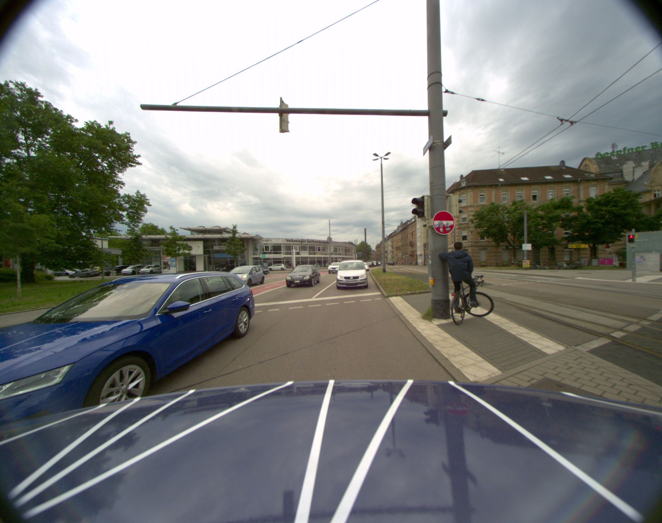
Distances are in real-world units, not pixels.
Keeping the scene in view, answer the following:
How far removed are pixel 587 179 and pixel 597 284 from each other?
4333cm

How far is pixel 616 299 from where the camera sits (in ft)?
29.7

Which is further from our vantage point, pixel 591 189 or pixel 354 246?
pixel 354 246

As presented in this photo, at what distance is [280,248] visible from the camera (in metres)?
53.6

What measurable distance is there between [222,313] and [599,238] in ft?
168

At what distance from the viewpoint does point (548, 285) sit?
13.7 meters

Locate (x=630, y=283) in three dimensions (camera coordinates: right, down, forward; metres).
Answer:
(18.79, 1.22, 14.64)

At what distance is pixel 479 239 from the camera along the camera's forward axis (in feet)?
143

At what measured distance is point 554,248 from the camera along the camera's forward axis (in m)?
36.2

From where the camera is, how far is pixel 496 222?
34.7 metres

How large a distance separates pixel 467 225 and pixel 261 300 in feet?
148

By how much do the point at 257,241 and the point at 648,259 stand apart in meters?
56.7

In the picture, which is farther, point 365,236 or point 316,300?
point 365,236

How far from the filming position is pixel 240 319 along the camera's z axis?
4980 millimetres

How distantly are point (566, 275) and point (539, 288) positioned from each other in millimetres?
12499

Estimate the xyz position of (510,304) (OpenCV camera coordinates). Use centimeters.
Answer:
(646, 145, 845)

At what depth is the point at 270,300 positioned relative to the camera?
10620mm

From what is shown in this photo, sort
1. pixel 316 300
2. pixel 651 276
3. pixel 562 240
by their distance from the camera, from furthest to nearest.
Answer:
pixel 562 240, pixel 651 276, pixel 316 300

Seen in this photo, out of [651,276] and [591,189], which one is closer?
[651,276]

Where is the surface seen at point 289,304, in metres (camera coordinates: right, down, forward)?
(-1.76, 1.64, 9.53)

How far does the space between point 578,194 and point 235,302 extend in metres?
60.8

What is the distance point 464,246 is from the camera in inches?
1760

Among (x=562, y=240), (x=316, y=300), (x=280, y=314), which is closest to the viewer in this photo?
(x=280, y=314)
